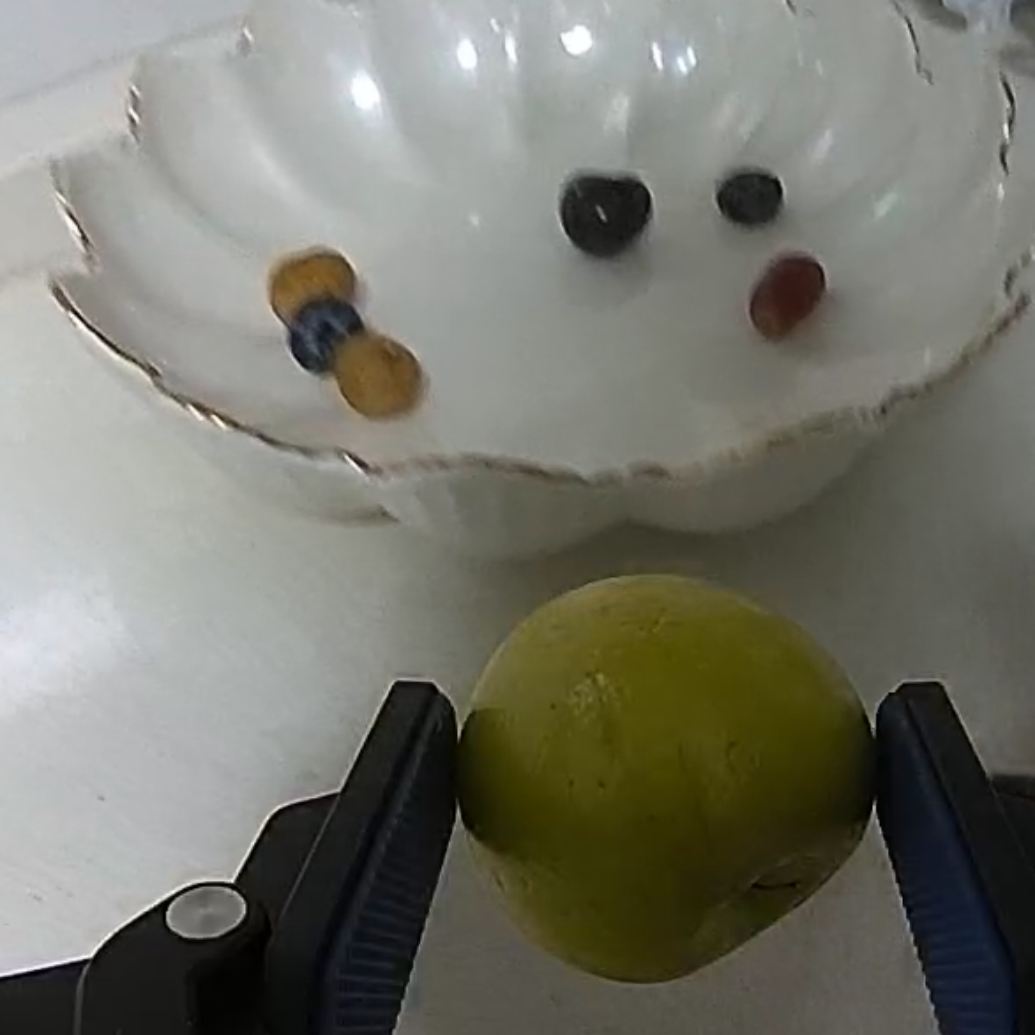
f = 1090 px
1. Hey, how would you shift the blueberry seen at (603, 205) so it ends up where the white scalloped bowl seen at (407, 126) is? Use the camera's left/right, up/down and forward/back.
Left 0.075 meters, up 0.041 meters and forward 0.044 meters
2. In camera depth, does carrying the green fruit seen at (661, 747) to the white scalloped bowl seen at (407, 126) take it farther from the lens or closer to the lens?
Farther
3. Please say whether the green fruit seen at (661, 747) is narrow enough for gripper fingers that open to 0.077 meters.
Yes
4. In the image, is the green fruit seen at (661, 747) down or up with respect to the blueberry?
Down
5. Taking the white scalloped bowl seen at (407, 126) as the fixed target, in which direction, right or left, must the green fruit seen at (661, 747) travel within the frame?
Left
